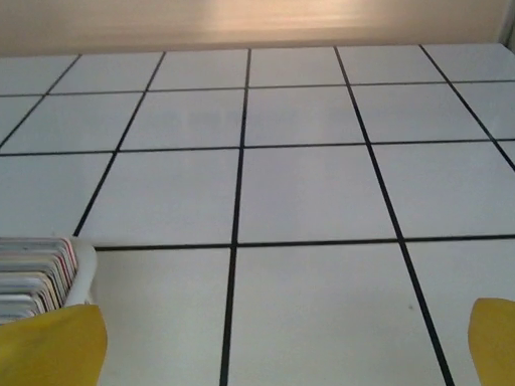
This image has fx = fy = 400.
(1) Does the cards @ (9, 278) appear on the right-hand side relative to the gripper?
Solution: no
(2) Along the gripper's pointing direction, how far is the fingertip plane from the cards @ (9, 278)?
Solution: 5.1 centimetres along the approach axis.
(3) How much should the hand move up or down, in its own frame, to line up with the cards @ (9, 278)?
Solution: Move 3.1 centimetres down.
